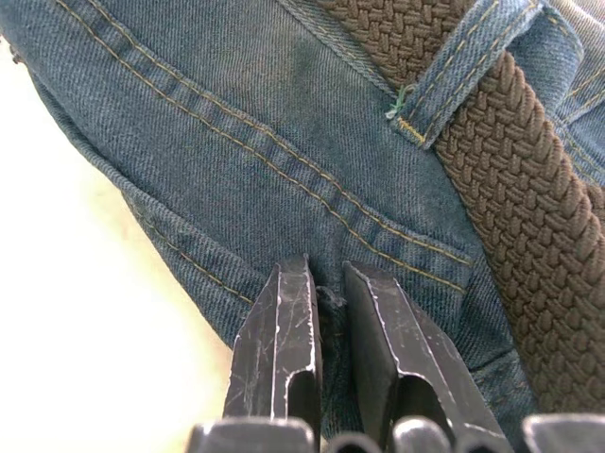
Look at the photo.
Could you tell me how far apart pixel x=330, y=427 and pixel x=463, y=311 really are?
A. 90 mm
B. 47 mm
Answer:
B
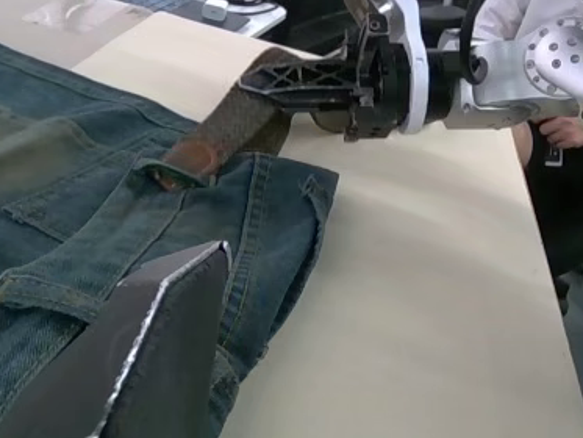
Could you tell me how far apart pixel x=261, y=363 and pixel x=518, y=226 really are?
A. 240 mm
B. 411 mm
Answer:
A
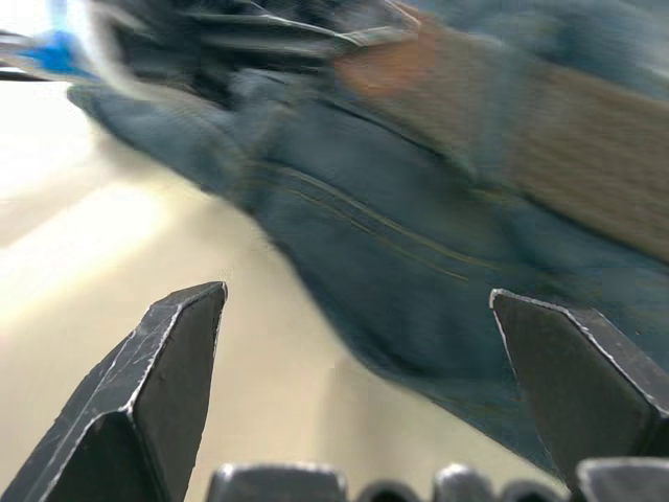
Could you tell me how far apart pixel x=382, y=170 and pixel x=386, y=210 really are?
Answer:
16 mm
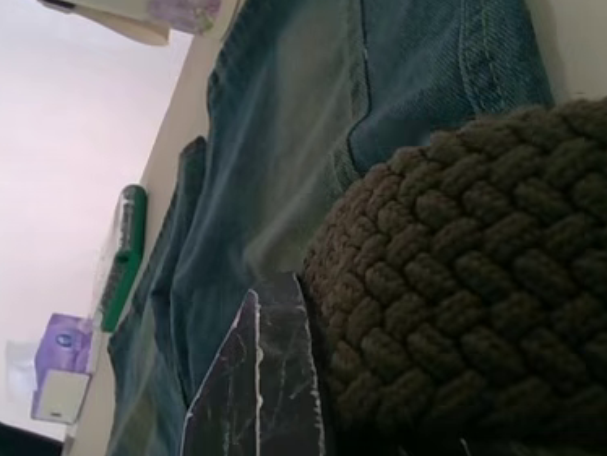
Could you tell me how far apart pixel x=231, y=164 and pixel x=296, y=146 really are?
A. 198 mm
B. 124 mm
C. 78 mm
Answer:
C
